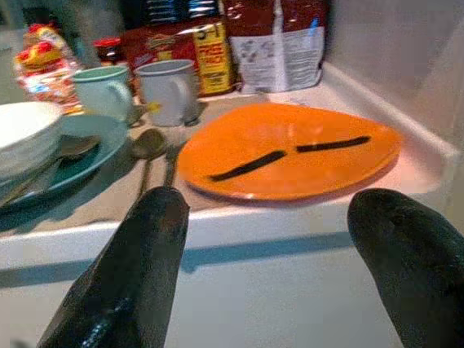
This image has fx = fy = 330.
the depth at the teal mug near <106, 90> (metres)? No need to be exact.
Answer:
0.44 metres.
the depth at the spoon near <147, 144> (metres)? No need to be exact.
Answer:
0.39 metres.
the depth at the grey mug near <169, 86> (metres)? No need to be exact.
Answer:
0.43 metres.
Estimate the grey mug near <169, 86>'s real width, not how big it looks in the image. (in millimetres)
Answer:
75 millimetres.
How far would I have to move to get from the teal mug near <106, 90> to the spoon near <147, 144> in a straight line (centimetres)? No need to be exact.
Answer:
11 centimetres.
